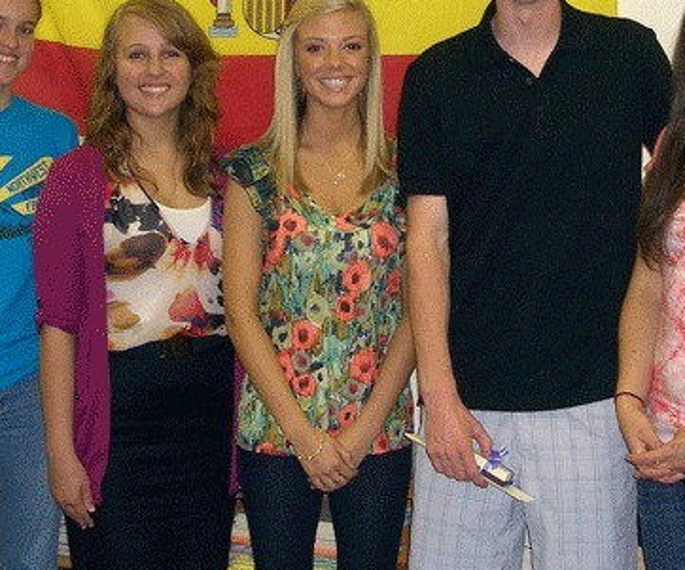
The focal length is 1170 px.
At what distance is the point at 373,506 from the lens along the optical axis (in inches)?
87.6

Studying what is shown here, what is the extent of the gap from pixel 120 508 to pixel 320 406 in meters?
0.45

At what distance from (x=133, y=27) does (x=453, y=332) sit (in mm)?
867

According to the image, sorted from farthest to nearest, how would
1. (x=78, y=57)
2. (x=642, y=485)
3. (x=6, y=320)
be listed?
1. (x=78, y=57)
2. (x=6, y=320)
3. (x=642, y=485)

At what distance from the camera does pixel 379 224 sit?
2.25 metres

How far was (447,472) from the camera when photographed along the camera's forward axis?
214 cm

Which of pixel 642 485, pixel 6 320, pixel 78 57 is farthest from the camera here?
pixel 78 57

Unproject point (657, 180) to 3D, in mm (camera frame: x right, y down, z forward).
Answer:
(544, -180, 1989)

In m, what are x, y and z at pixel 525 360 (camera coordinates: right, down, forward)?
(0.33, 0.14, 2.08)

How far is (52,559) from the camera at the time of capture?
8.43 ft

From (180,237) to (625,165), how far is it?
863 mm

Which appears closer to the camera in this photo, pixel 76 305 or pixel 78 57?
pixel 76 305

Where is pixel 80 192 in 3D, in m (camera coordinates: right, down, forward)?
(-0.50, -0.18, 2.29)

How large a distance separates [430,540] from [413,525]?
0.19ft

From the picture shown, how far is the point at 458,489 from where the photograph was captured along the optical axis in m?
2.15

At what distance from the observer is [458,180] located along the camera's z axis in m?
2.13

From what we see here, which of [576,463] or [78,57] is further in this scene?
[78,57]

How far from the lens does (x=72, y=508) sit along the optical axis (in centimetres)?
234

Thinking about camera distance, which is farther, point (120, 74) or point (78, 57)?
point (78, 57)

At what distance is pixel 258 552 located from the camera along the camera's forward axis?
2.25 meters

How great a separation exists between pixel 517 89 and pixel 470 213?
24 cm

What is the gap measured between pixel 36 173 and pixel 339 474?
0.92 metres

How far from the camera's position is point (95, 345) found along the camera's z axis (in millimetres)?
2300
